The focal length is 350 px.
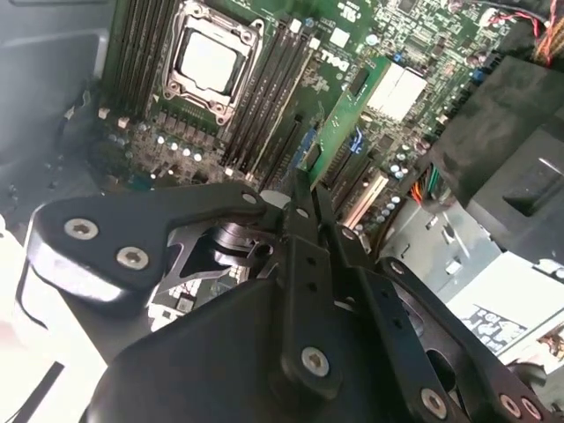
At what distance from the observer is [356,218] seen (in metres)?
0.37

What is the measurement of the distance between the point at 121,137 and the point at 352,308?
13.53 inches

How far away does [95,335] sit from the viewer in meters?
0.07

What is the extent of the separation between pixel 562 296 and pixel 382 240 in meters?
0.17

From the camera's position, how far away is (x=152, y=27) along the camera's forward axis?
306mm

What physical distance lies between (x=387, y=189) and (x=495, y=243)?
0.14 metres

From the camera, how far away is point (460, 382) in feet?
0.30

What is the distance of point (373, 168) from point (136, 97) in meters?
0.25

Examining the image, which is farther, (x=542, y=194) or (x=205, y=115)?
(x=205, y=115)

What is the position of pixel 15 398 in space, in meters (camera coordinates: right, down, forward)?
(-1.039, 0.744, 1.355)

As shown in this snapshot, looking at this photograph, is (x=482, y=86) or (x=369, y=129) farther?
(x=369, y=129)

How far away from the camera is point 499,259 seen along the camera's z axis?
0.744ft

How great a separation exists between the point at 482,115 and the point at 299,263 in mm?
241

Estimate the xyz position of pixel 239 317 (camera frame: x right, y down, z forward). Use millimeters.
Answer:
(-9, 24, 77)

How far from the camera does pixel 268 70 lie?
1.036 feet

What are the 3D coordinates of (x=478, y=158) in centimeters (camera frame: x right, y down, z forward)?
(14.1, -3.6, 24.8)

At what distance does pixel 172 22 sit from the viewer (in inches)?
11.85

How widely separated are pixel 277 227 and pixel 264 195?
2.1 cm

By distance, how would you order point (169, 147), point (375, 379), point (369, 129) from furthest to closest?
point (169, 147) → point (369, 129) → point (375, 379)

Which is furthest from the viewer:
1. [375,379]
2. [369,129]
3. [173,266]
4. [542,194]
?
[369,129]

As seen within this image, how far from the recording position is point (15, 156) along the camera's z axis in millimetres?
264

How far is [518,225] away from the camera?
0.699 ft

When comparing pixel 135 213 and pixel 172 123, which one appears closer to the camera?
pixel 135 213
